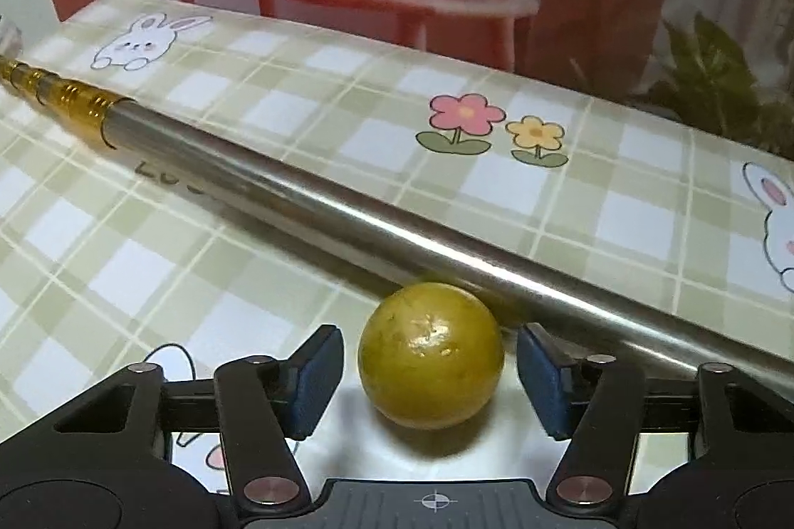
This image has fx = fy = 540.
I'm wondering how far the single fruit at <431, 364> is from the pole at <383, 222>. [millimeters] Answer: Looks like 67 mm.
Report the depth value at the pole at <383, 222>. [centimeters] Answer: 20.5 cm.
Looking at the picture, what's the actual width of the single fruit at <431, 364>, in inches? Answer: Just about 1.8 in.
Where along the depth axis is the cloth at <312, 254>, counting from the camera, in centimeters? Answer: Somewhere near 22.6 cm.
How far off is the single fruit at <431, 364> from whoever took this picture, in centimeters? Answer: It's roughly 15.5 cm from the lens.
